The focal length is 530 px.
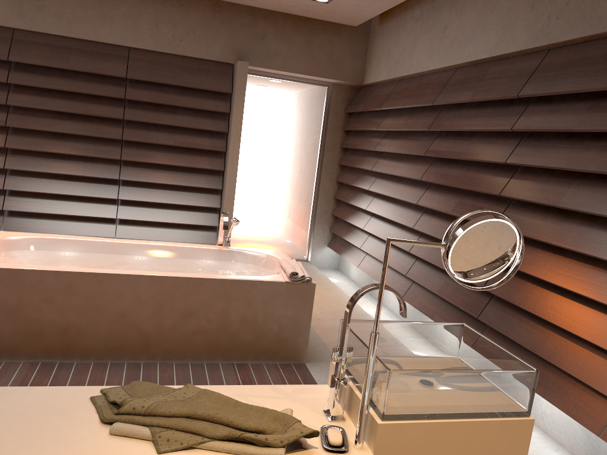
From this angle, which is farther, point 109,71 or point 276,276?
point 109,71

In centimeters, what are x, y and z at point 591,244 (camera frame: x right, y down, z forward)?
(133, 8, 243)

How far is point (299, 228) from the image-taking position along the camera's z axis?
5926 millimetres

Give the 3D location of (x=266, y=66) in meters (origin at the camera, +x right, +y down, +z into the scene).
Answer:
(-0.37, -1.61, 5.23)

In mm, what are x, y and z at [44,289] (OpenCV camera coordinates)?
(-1336, 320, 2715)

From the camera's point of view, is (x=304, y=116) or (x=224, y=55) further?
(x=304, y=116)

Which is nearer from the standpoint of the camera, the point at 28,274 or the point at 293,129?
the point at 28,274

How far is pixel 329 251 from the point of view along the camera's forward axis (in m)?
6.04

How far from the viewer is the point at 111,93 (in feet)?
15.9

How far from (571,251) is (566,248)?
0.10 meters

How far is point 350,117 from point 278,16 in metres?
1.31

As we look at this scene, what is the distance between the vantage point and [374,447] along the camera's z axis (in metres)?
1.20

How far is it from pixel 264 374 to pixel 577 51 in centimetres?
241

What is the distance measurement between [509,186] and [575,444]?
139 centimetres

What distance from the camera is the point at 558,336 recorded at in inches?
104

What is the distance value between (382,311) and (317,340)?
1260 millimetres

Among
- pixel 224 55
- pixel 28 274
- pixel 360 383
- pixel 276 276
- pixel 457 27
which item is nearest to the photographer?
pixel 360 383

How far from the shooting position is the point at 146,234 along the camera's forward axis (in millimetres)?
5172

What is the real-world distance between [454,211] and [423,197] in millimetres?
493

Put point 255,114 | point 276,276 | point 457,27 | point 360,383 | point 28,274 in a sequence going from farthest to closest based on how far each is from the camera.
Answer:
point 255,114 > point 457,27 > point 276,276 > point 28,274 > point 360,383

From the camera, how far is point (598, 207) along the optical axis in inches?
94.4

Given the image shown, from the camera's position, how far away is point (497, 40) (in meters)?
3.34

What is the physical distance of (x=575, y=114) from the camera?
2616 mm
